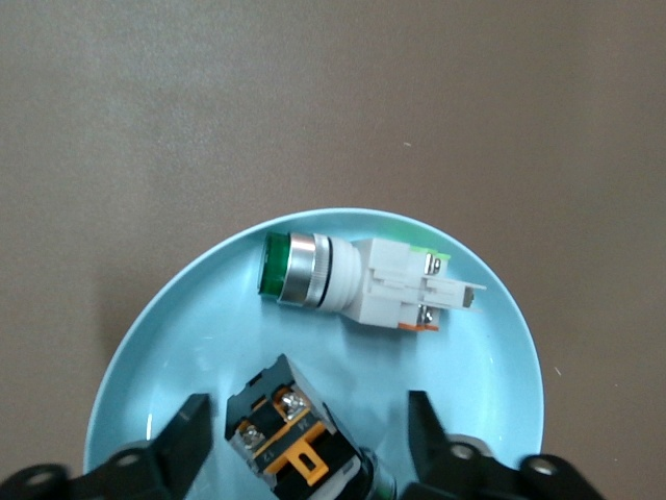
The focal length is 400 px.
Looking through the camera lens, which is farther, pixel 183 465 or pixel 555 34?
pixel 555 34

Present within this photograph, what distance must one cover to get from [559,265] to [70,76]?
0.230m

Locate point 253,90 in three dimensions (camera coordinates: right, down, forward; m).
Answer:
(-0.034, -0.067, 0.163)

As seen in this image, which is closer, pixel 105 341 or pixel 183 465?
pixel 183 465

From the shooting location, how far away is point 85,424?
152 millimetres

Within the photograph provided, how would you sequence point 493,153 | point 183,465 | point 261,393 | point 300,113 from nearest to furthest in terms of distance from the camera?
point 183,465, point 261,393, point 300,113, point 493,153

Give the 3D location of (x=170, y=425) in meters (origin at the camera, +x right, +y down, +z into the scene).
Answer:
(-0.053, 0.055, 0.129)

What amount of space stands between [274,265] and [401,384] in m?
0.085

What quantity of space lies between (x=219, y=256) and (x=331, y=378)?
7.2 centimetres

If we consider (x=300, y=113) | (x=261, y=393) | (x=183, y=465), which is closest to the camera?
(x=183, y=465)

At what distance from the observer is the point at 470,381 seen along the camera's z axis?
0.190 metres

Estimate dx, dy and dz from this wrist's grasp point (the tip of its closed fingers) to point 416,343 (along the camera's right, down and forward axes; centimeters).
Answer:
(4.7, -2.2, 1.8)

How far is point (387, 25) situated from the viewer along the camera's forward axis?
0.176 m

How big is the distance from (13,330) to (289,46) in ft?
0.497

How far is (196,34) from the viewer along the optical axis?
157 mm

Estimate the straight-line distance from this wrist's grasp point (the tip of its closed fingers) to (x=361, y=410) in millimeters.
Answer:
26

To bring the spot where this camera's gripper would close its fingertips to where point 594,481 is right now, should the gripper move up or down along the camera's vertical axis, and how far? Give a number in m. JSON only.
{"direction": "down", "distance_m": 0.060}

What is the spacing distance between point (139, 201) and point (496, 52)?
0.569 feet

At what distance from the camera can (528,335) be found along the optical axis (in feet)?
0.578

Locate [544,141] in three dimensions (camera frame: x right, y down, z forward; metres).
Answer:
(0.103, -0.056, 0.199)

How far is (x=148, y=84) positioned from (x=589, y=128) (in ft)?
0.685

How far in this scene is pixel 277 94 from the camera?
166 millimetres

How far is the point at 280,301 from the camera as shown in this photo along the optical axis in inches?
5.74

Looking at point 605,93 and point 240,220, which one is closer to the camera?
point 240,220

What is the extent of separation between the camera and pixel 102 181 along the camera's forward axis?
0.150 metres

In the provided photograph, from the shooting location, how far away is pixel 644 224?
217 mm

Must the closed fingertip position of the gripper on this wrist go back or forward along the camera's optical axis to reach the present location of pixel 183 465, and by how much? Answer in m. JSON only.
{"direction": "back", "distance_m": 0.037}
